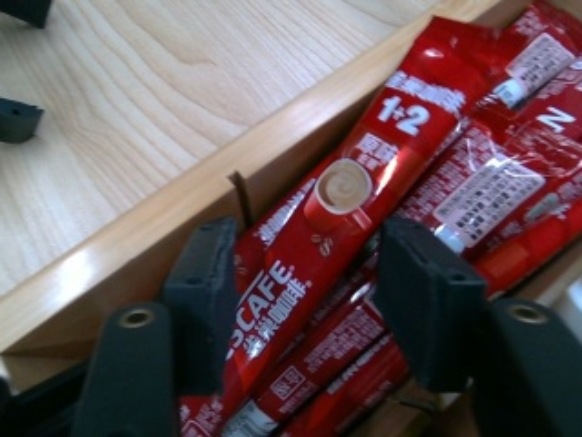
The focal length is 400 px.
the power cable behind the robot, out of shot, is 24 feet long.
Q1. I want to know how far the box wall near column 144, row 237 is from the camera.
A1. Approx. 9.6 cm

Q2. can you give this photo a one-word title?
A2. coffee

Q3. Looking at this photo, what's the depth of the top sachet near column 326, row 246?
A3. Approx. 10.8 cm

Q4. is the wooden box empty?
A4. no, it has packets in it

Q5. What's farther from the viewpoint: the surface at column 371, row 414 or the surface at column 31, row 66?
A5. The surface at column 31, row 66

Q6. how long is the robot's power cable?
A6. the power cable is 24 feet long.

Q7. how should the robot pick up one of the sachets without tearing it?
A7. grip it gently around the middle

